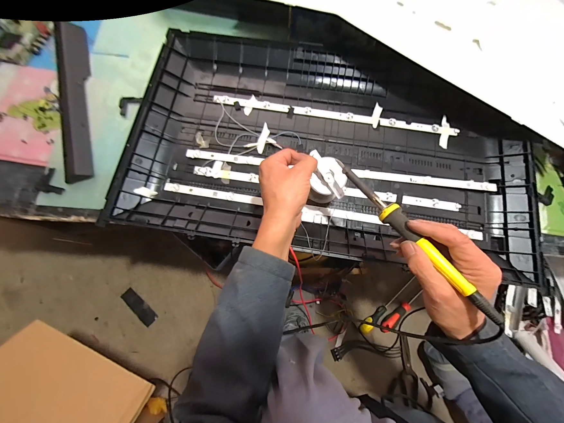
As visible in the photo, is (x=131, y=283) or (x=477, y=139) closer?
(x=477, y=139)

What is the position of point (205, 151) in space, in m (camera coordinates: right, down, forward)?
(-0.147, -0.116, 0.459)

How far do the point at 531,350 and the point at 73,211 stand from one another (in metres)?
1.022

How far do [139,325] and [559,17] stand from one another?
1.306 meters

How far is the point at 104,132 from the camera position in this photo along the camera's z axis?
18.04 inches

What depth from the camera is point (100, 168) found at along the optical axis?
1.463 feet

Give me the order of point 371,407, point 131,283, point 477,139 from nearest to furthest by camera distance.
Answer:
1. point 371,407
2. point 477,139
3. point 131,283

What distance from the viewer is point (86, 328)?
2.015ft

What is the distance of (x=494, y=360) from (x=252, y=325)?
260mm

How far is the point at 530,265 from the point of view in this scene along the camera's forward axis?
1.267ft

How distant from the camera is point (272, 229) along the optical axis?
289 millimetres

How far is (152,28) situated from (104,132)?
0.287 metres

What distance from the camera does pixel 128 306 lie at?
0.636 metres

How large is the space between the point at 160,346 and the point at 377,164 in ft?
2.242

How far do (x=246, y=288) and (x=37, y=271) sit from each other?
74.8 centimetres

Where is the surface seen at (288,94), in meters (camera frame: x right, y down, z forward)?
(0.013, -0.245, 0.496)

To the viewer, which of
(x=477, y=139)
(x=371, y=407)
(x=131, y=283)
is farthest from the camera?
(x=131, y=283)

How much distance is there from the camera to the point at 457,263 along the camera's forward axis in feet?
0.825

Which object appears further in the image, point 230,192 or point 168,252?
point 168,252

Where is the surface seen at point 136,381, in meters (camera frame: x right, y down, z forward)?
(-0.233, 0.273, 0.380)

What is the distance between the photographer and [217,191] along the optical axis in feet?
1.449

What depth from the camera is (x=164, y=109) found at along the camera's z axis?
0.466 m

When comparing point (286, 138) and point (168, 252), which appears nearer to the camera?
point (286, 138)
